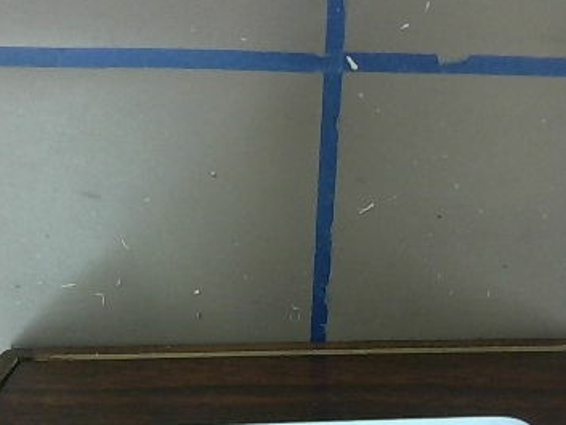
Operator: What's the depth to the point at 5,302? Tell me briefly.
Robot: It's 16.8 inches away.
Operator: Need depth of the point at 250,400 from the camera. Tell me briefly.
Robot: 14.6 inches from the camera.
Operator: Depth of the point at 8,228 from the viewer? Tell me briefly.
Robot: Approximately 16.4 inches.
